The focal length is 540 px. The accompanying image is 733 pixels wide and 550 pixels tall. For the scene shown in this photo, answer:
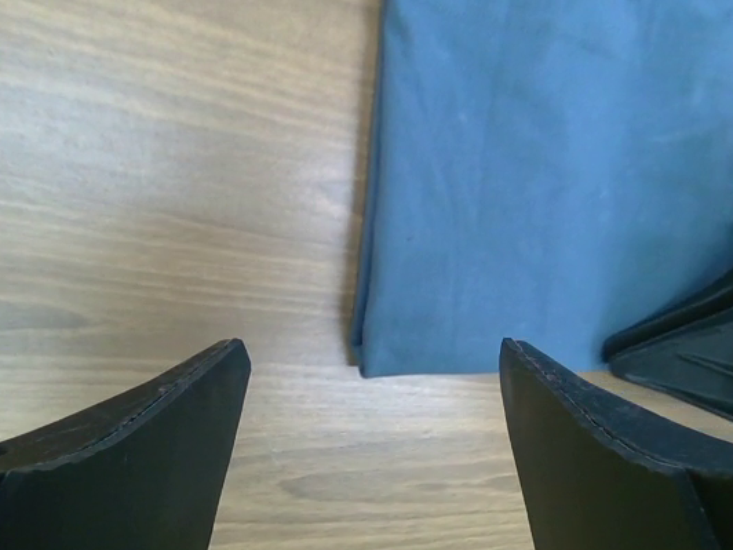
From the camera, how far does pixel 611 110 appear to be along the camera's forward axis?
0.279 m

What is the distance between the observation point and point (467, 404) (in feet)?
0.907

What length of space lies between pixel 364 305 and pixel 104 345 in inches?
4.21

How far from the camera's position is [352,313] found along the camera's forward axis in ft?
0.808

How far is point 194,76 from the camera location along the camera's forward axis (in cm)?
21.2

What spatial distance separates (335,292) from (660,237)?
0.647ft

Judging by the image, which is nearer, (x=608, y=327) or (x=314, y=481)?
(x=314, y=481)

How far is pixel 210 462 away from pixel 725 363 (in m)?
0.265

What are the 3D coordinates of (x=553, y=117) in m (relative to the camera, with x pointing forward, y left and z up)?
(0.266, -0.093, 0.078)

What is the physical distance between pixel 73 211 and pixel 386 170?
0.124 m

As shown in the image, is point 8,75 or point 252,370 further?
point 252,370

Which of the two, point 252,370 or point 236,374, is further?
point 252,370

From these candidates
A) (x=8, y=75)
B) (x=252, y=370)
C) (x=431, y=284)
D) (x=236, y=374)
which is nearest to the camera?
(x=236, y=374)

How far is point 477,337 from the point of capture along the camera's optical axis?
264mm

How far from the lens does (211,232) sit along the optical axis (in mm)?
221

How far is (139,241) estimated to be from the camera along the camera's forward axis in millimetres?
211

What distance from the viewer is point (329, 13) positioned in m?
0.228

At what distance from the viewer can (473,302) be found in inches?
10.30

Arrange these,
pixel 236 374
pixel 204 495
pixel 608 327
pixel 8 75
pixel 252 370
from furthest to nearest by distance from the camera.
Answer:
pixel 608 327 → pixel 252 370 → pixel 8 75 → pixel 236 374 → pixel 204 495

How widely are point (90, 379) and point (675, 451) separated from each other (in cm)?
20.5

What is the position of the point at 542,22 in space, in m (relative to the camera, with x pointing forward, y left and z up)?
(0.257, -0.084, 0.121)

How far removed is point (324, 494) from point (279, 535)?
0.027 metres

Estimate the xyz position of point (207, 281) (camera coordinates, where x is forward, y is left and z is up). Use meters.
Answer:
(0.222, 0.064, -0.003)
